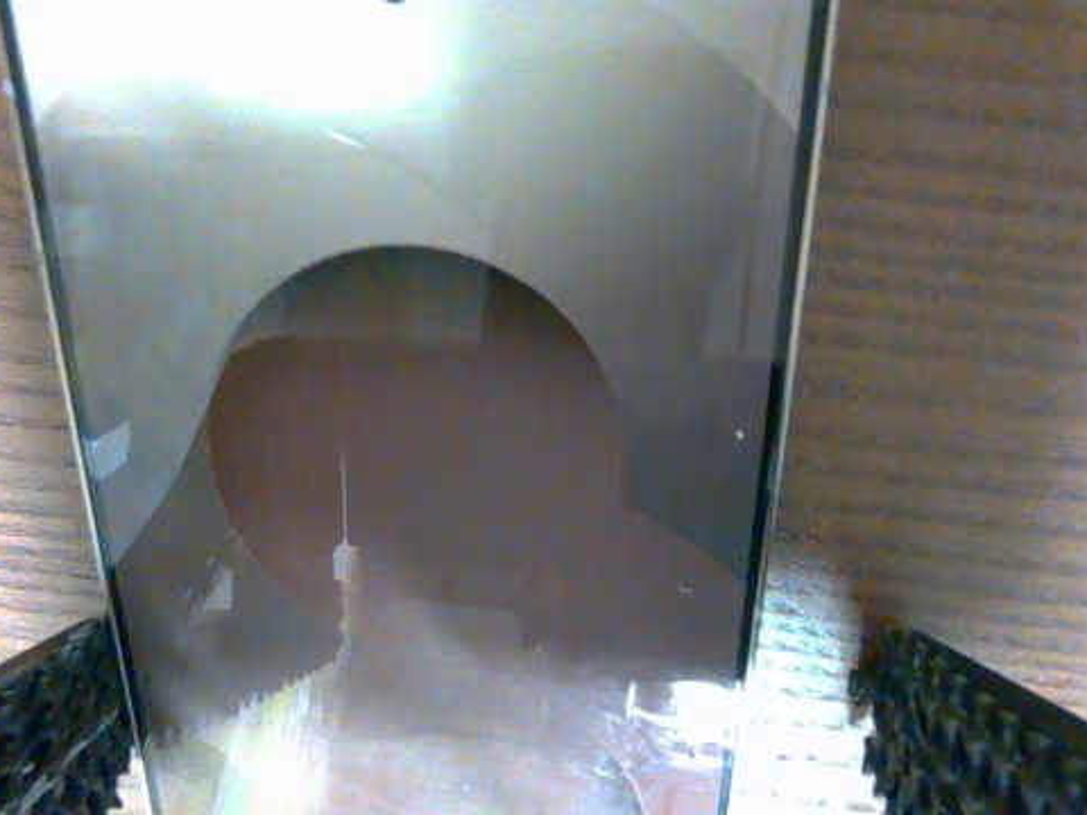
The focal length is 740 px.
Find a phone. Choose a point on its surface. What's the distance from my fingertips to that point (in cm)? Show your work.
Where the fingertips would meet: pixel (512, 668), depth ≈ 9.5 cm
Phone: pixel (426, 216), depth ≈ 7.5 cm
Forward = object depth - fingertip depth = 7.5 - 9.5 = -2.0 cm
Right of the fingertips ≈ -0.8 cm
Down from the fingertips ≈ -5.3 cm
Straight-line distance = √(forward² + right² + down²) = √((-2.0)² + (-0.8)² + (-5.3)²) = 5.7 cm
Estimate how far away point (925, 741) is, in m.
0.085
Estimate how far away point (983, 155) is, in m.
0.076
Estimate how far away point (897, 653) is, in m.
0.091
